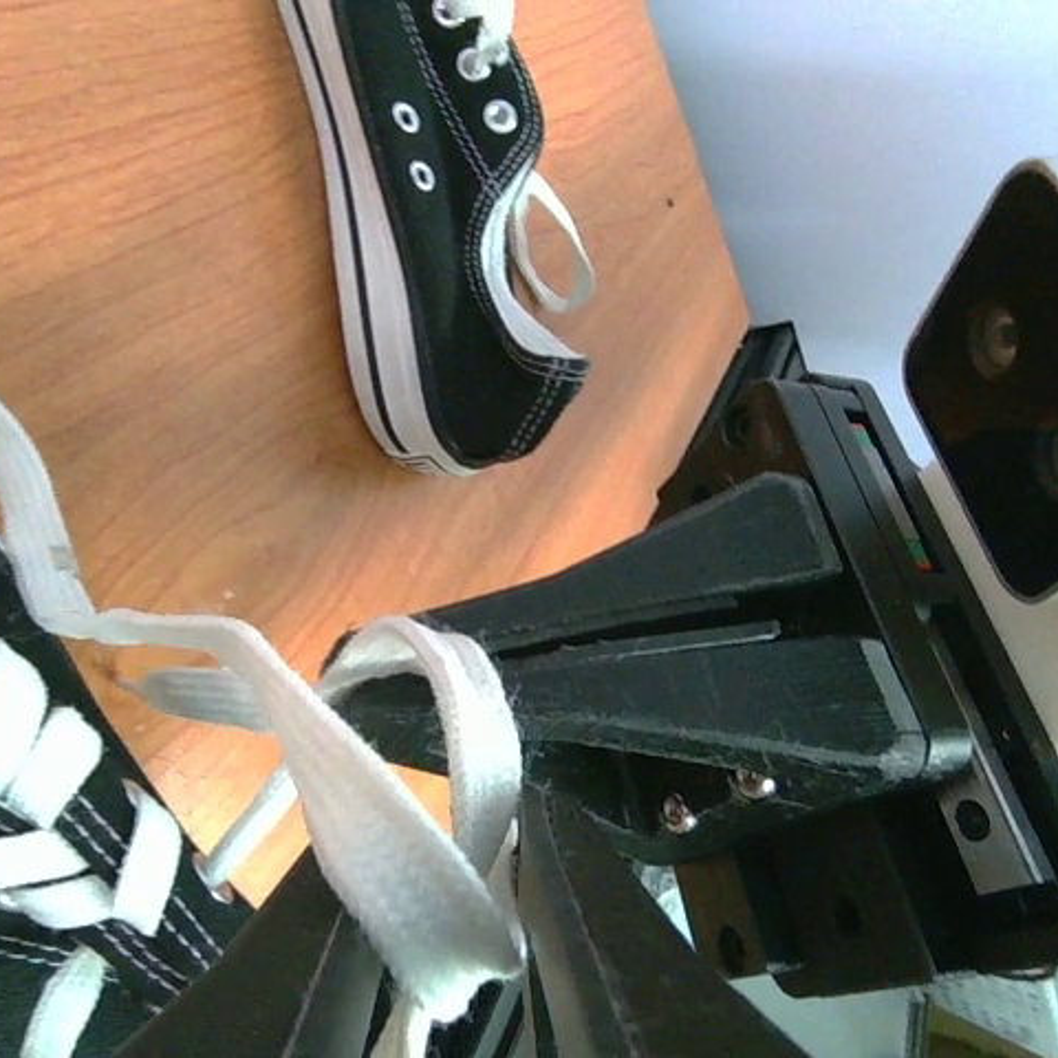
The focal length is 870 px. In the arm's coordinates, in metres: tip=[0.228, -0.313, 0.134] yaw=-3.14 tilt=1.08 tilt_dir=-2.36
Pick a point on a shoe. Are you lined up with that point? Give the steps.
Shoe: at (424, 100)
Going straight down, the gripper lands at: (137, 812)
Error right in the picture ≈ 0.090 m
Error up in the picture ≈ 0.200 m
Picture right, in the arm's axes = (cos(yaw), sin(yaw)) = (cos(-3.14), sin(-3.14)) = (-1.000, -0.002)
Picture up, in the arm's axes = (-sin(yaw), cos(yaw)) = (0.002, -1.000)
Move = error right × picture right + error up × picture up = 0.090 × (-1.000, -0.002) + 0.200 × (0.002, -1.000) = (-0.090, -0.200) m
New position = tip + move = (0.228, -0.313) + (-0.090, -0.200) = (0.138, -0.513) m
Length of the move = √((-0.090)² + (-0.200)²) = 0.219 m
Lined up (within 0.02 m)? 0.219 ≥ 0.02, so no
